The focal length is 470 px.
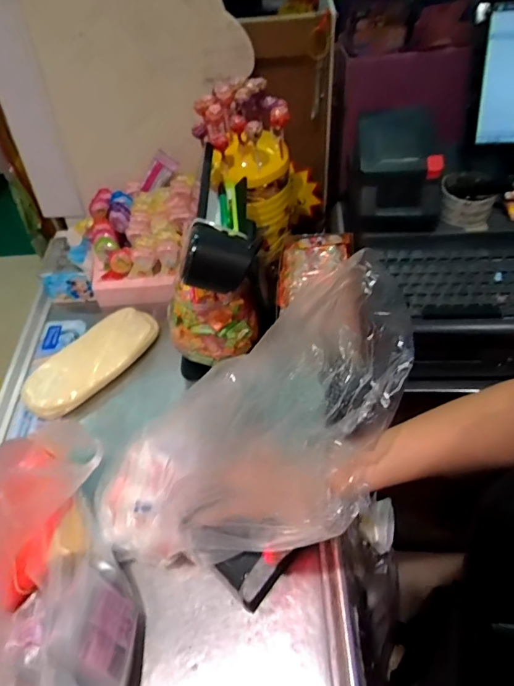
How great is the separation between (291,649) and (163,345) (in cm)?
49.7

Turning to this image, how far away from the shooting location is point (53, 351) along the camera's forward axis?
836 millimetres

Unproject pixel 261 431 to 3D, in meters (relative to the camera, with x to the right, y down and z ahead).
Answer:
(0.004, 0.087, 0.463)

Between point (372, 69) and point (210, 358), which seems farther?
point (372, 69)

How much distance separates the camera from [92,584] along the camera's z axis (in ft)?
1.695

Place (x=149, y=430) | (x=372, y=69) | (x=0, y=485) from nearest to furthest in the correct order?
(x=0, y=485) → (x=149, y=430) → (x=372, y=69)

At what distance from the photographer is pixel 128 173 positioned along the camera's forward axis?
896mm

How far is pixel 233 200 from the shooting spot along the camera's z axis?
670 mm

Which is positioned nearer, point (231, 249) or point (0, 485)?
point (0, 485)

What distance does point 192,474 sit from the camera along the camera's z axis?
0.483 m

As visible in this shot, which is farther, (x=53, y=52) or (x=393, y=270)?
(x=53, y=52)

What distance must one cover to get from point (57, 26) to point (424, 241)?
0.660 metres

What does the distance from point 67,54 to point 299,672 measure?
937mm

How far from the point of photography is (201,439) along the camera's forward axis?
1.610 feet

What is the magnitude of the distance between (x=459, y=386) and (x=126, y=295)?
59.1cm

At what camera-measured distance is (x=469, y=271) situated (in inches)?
26.84

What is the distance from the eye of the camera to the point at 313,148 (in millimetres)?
872

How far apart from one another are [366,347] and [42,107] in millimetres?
724

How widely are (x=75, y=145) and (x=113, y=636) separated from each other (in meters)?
0.778

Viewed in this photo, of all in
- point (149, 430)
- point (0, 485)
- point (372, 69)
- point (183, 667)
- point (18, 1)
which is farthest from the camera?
point (372, 69)

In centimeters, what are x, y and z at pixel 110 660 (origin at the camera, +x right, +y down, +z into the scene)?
(-14.7, 32.0, 47.7)

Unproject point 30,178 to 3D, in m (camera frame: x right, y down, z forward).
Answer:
(-0.425, -0.308, 0.891)

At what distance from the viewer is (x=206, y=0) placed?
0.699m
